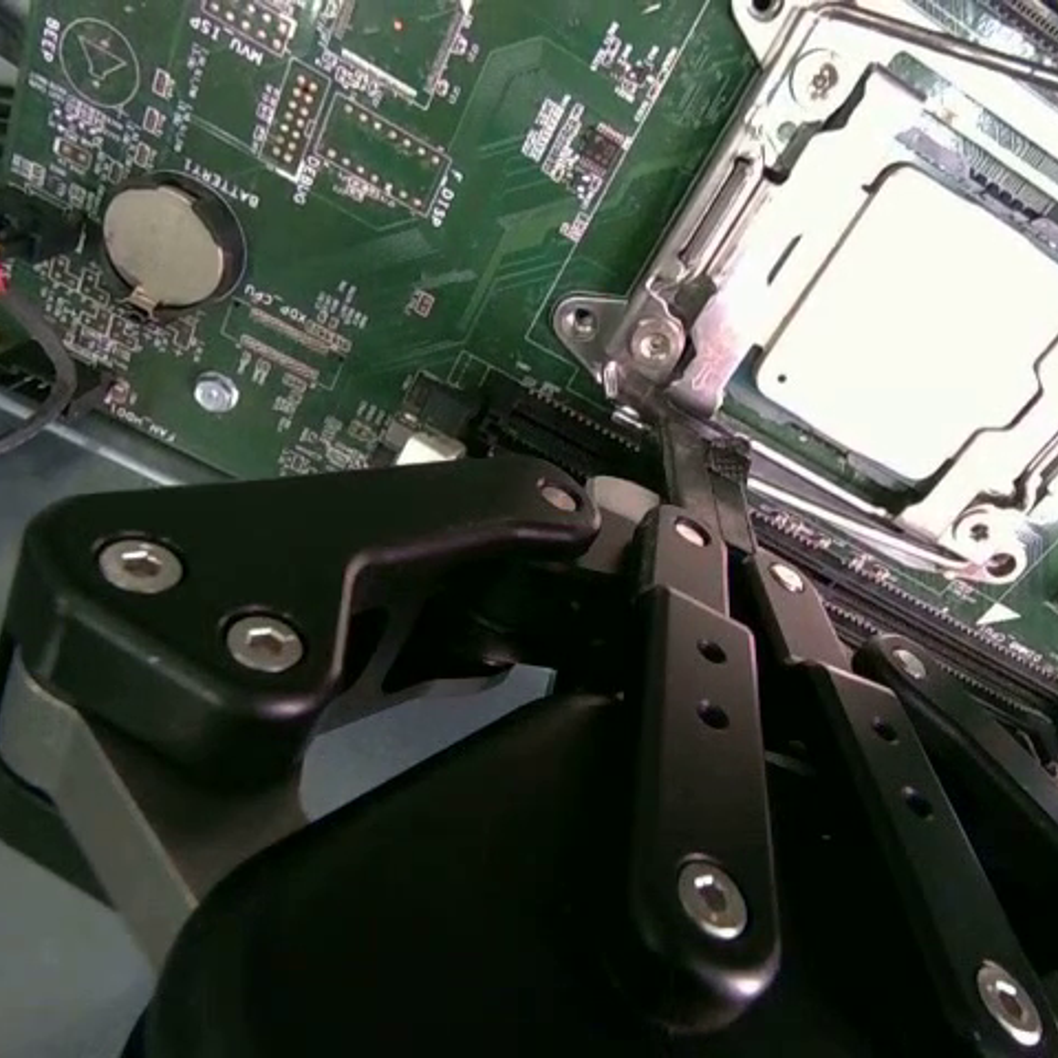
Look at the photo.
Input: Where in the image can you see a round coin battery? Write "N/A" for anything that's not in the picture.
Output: column 173, row 241
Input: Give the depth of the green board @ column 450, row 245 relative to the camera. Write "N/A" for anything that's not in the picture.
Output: 5.8 in
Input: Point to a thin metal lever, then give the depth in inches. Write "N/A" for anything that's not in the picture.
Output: column 838, row 508, 6.5 in
